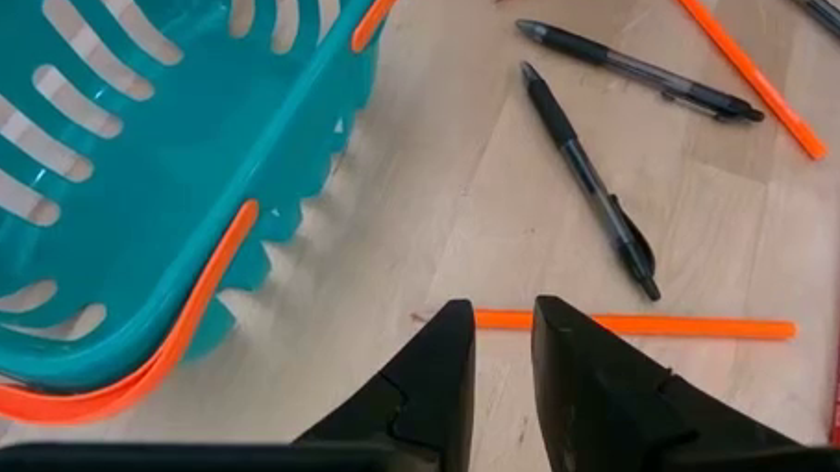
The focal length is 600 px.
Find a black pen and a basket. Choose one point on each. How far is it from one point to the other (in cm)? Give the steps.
Black pen: pixel (628, 239), depth ≈ 28.3 cm
Basket: pixel (82, 115), depth ≈ 29.7 cm
Offset in the image plane ≈ 27.4 cm
Depth offset = 29.7 - 28.3 = 1.4 cm
Distance = √(offset in the image plane² + depth offset²) = √(27.4² + 1.4²) = 27.4 cm
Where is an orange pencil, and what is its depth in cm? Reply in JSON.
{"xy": [802, 130], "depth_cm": 31.2}
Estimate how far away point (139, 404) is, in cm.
25.4
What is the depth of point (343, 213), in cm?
29.2
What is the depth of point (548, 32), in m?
0.330
